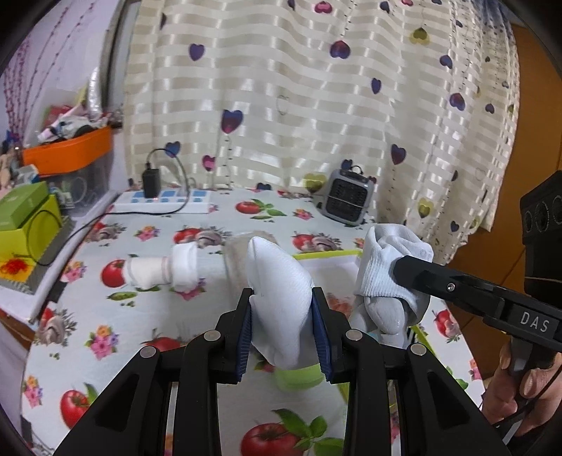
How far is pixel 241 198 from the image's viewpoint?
1.914 ft

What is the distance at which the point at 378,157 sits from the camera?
2.032 feet

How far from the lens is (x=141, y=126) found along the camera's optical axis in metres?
0.436

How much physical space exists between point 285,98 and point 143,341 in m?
0.573

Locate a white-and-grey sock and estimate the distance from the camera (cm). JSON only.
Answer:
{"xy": [279, 281], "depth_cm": 10.5}

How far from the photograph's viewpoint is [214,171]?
0.574 meters

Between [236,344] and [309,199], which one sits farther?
[309,199]

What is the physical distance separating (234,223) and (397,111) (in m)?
0.590

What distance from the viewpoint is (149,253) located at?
13.85 inches

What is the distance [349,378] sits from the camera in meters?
0.065

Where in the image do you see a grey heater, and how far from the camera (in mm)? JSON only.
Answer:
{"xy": [348, 198], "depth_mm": 523}

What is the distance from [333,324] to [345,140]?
1.988 ft

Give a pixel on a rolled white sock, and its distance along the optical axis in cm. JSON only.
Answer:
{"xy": [158, 272], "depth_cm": 27.4}

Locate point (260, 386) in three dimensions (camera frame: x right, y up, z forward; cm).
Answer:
(-2.4, -17.5, 21.3)

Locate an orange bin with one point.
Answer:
[70, 154]

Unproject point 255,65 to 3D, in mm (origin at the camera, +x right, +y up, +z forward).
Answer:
(-58, 409, 387)

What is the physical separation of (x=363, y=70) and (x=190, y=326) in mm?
702

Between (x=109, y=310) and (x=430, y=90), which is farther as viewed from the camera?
(x=430, y=90)

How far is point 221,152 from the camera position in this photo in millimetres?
533

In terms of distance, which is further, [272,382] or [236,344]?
[272,382]

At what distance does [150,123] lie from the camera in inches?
17.09
